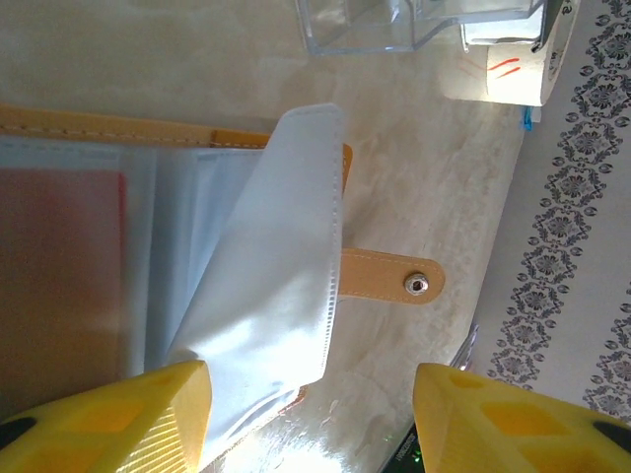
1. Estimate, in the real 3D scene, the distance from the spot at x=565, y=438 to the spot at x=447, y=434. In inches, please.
~0.8 in
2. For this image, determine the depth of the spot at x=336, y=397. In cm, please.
Around 21.0 cm.
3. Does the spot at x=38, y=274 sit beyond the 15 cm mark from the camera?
no
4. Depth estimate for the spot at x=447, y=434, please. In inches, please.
It's about 2.9 in away.
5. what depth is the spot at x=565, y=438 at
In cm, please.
The camera is 6.0 cm from the spot at x=565, y=438.
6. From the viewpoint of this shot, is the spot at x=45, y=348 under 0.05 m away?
no
